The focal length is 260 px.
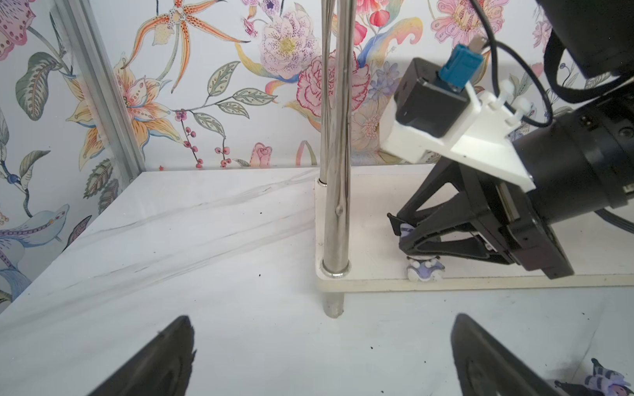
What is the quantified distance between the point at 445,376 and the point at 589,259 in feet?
0.647

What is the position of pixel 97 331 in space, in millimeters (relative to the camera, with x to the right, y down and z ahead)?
(-230, 130, 290)

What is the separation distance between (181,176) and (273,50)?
30.4 cm

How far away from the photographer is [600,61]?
132 millimetres

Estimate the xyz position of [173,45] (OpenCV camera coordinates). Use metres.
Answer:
(-0.273, -0.272, 0.491)

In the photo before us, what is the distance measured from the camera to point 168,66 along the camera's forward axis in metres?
0.509

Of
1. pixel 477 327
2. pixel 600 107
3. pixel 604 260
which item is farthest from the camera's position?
pixel 604 260

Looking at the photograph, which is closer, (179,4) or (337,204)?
(337,204)

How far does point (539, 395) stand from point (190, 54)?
61.1cm

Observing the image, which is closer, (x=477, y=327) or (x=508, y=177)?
(x=477, y=327)

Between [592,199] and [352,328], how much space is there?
0.745ft

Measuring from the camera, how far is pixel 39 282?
1.114 feet

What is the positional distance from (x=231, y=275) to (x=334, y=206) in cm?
19.6

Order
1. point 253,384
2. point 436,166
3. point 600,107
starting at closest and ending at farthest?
point 600,107
point 436,166
point 253,384

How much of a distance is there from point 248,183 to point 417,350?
1.278ft

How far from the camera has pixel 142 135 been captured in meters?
0.573

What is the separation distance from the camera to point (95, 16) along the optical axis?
457mm

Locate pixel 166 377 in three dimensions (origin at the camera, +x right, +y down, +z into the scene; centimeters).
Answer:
(-4.6, 5.1, 8.4)

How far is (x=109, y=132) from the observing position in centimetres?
53.3

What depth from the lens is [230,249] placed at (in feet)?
1.261

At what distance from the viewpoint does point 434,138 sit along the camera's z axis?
0.145 metres

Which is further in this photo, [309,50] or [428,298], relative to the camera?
[309,50]

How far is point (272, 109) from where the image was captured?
1.864ft
